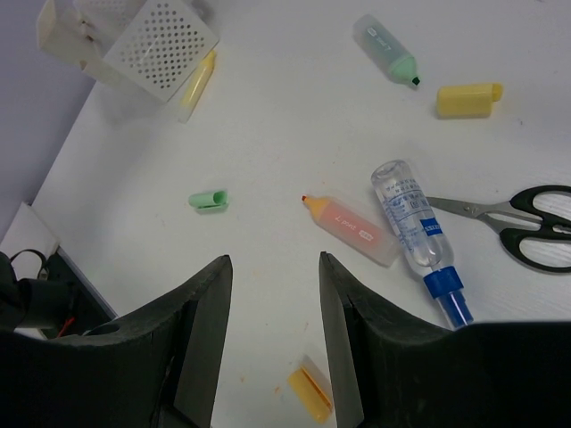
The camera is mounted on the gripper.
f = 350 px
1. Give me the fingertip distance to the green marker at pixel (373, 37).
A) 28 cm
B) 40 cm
A) 28 cm
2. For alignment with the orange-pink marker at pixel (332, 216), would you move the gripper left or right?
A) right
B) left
A) right
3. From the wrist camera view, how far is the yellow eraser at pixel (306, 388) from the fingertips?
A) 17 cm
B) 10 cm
A) 17 cm
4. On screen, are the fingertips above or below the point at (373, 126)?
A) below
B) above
A) below
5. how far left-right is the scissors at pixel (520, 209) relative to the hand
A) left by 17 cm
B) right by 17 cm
B) right by 17 cm
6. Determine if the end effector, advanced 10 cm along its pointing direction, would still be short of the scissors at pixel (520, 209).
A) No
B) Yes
A) No
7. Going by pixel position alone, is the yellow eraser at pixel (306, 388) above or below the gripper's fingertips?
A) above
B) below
B) below
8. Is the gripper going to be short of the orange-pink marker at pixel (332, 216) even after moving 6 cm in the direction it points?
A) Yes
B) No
A) Yes
